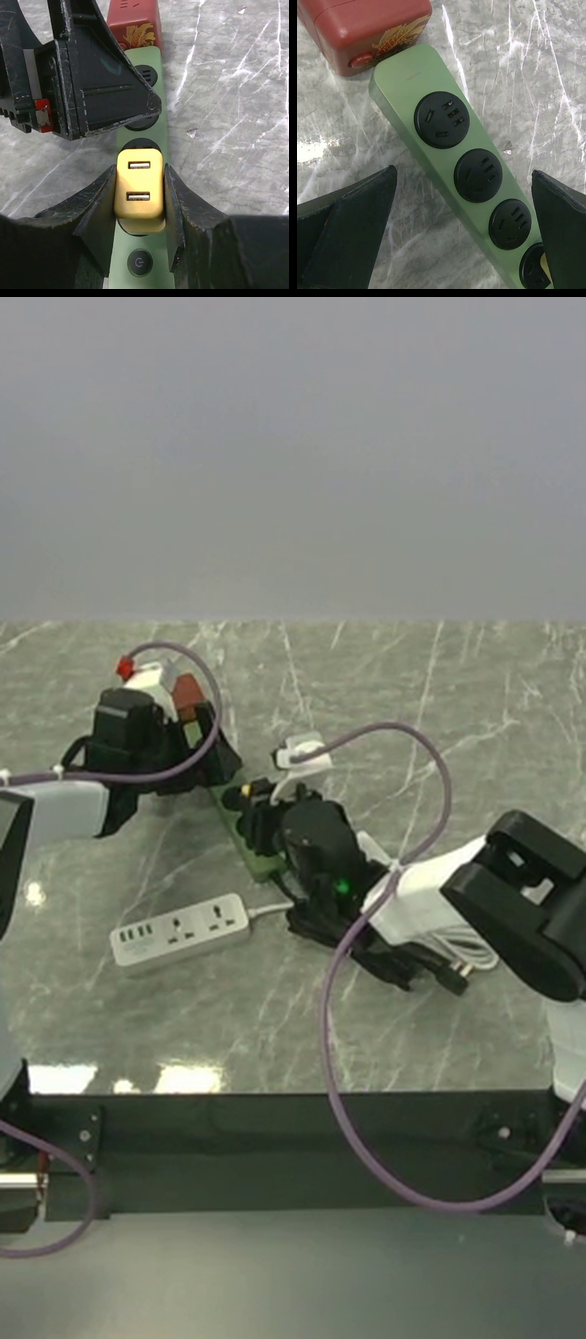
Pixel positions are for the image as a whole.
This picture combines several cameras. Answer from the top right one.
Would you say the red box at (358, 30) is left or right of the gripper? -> Relative to my fingers, the red box at (358, 30) is on my left.
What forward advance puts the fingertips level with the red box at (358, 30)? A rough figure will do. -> Measured along the approach axis, the fingertips are short of the red box at (358, 30) by 3 cm.
